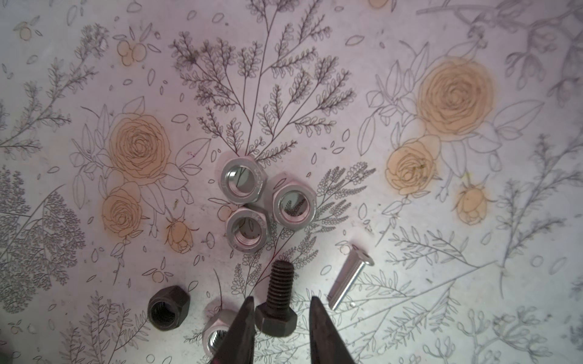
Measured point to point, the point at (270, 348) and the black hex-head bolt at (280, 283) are 5 centimeters apart.
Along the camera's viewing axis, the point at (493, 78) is 10 centimeters out.
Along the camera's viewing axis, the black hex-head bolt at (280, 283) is 11 centimeters out.
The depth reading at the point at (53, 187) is 12 centimeters.
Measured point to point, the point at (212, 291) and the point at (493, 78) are 19 centimeters apart.
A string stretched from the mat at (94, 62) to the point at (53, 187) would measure 7 centimeters.
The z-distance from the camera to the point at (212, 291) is 12 centimeters.
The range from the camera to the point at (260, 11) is 11 centimeters.
